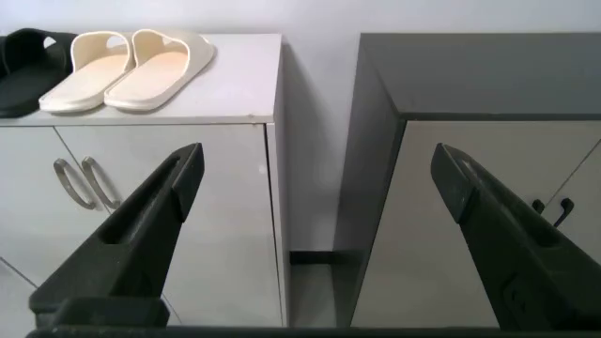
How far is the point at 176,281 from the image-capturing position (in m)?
0.609

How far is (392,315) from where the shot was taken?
28.89 inches

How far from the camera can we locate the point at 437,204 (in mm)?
481

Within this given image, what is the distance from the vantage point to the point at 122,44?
0.494 m

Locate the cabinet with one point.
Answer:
(254, 84)
